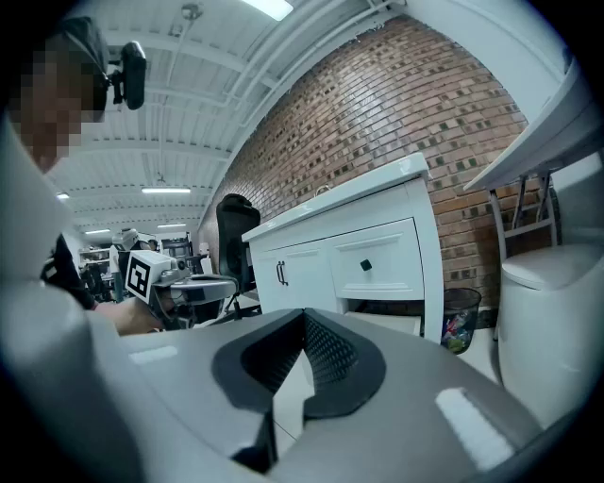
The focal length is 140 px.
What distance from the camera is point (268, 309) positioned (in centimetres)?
86.7

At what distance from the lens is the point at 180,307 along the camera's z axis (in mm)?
188

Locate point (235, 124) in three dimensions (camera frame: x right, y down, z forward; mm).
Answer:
(-1218, -2063, 2010)

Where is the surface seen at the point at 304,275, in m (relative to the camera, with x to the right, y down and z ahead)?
(0.005, 0.156, 0.601)

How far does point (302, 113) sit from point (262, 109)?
3.090ft

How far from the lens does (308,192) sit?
1.166 metres

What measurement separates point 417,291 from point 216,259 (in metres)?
4.356

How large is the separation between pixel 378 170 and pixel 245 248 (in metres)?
1.063

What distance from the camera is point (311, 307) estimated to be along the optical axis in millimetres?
582

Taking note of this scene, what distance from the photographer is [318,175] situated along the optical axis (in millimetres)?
1074

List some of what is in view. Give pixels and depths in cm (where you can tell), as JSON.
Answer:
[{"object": "open drawer", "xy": [387, 323], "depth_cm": 37.7}, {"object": "bin", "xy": [460, 321]}]

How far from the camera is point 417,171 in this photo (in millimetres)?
261

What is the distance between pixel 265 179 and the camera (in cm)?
162.4

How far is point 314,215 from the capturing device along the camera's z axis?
20.89 inches

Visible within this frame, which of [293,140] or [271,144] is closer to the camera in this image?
[293,140]

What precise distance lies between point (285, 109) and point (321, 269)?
5.825 ft

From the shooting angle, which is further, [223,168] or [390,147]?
[223,168]

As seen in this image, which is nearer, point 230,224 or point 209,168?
point 230,224
